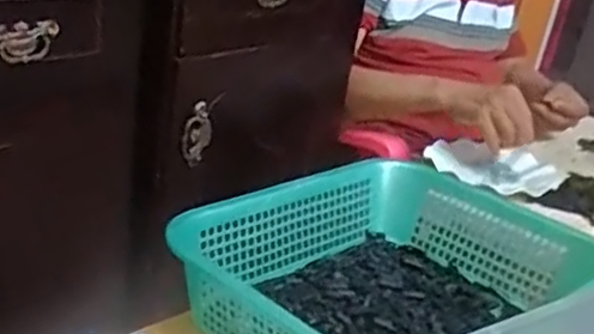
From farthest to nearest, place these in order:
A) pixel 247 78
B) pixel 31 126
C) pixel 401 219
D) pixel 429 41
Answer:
pixel 429 41 → pixel 247 78 → pixel 401 219 → pixel 31 126

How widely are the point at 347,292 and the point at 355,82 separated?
53.1 centimetres

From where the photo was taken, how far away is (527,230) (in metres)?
0.886

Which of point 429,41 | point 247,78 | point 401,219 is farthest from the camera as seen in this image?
point 429,41

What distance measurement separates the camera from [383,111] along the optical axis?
1285mm

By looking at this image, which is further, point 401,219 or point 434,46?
point 434,46

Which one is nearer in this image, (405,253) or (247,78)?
(405,253)

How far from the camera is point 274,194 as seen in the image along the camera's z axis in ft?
2.654

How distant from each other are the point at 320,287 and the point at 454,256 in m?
0.188

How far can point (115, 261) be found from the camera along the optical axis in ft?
3.475

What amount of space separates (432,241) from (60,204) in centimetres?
46.3

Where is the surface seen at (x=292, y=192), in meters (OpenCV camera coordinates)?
(-0.006, 0.027, 0.832)

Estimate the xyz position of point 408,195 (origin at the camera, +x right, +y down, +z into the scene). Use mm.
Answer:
(130, 35, 946)

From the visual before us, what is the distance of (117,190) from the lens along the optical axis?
101.0cm

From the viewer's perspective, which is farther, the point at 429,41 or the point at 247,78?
the point at 429,41

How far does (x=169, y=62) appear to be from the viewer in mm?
950

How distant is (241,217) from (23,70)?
0.288 metres

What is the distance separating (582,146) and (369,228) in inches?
24.23

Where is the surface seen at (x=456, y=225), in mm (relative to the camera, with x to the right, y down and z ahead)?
(180, 68, 921)

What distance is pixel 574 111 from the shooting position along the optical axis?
1366 mm

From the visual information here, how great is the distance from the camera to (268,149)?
114.0cm

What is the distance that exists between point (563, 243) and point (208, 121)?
45.1cm

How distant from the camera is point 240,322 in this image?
0.653 meters
